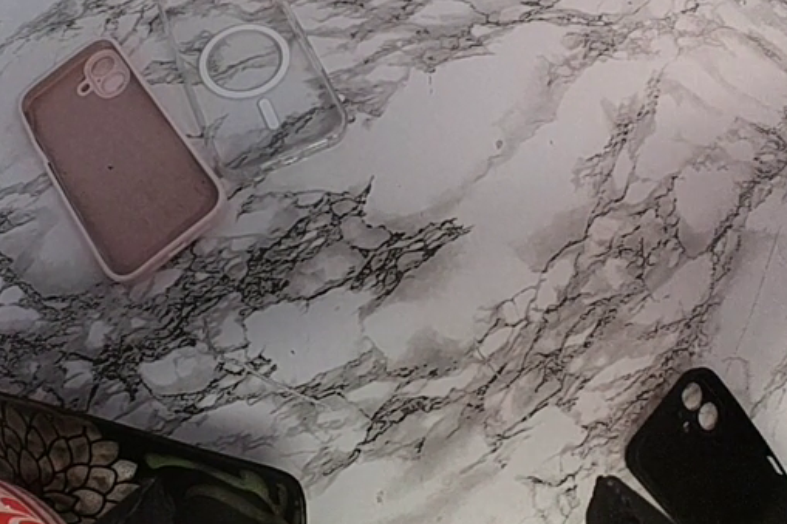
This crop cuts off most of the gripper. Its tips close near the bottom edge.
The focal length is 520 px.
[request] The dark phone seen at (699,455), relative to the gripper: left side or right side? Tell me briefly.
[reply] Looks like right.
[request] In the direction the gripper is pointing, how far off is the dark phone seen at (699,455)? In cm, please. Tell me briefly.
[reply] Still 11.0 cm.
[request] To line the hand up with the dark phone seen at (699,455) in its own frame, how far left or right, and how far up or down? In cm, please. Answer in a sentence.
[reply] It's 18.6 cm to the right and 12.5 cm down.
